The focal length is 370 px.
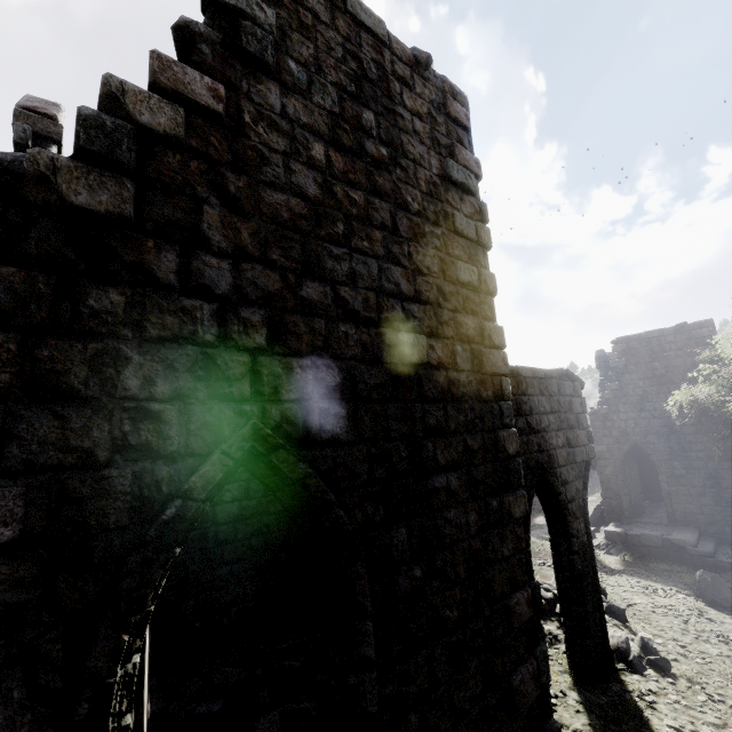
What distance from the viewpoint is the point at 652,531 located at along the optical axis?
17.5 metres

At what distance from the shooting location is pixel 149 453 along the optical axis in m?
2.50

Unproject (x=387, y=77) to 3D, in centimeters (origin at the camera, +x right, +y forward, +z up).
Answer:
(29, 506, 399)

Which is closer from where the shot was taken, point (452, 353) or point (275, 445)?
point (275, 445)

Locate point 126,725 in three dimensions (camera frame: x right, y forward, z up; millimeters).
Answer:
(-1501, 2293, -2254)

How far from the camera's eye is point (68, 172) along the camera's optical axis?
2443 millimetres

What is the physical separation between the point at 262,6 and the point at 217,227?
2.63 metres

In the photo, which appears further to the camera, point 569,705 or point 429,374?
point 569,705

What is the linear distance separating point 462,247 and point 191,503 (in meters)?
4.82

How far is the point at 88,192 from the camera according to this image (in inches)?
98.4

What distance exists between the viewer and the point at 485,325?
540 centimetres

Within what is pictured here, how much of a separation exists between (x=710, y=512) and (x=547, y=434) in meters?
15.7

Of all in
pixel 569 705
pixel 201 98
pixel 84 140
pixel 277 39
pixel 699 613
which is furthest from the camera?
pixel 699 613

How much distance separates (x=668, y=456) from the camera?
60.3 ft

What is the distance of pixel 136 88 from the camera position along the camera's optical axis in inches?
111

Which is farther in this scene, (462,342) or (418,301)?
(462,342)

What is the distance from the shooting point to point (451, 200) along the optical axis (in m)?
5.53

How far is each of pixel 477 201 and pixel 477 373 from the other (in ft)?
9.73

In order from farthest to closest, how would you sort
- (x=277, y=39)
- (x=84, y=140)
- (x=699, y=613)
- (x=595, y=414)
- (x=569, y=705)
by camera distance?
(x=595, y=414), (x=699, y=613), (x=569, y=705), (x=277, y=39), (x=84, y=140)

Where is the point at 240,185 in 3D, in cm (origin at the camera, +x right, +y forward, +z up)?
(-114, 332, 163)

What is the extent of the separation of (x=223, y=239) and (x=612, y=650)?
11921mm

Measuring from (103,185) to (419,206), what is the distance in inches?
143

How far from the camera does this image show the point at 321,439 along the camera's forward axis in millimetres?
3377
